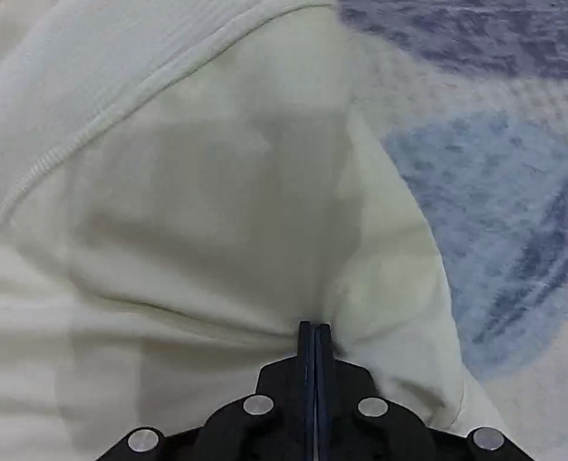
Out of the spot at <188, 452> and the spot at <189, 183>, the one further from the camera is the spot at <189, 183>.
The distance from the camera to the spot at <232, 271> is 12 centimeters.
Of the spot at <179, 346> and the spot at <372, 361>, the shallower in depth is the spot at <372, 361>.
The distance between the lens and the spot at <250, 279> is 12 centimeters.
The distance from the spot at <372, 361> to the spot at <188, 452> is 6 centimeters.
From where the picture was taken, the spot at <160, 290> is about 13 centimeters away.
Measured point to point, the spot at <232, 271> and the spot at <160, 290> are 3 centimeters apart.
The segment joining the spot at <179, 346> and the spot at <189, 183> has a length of 6 centimeters.
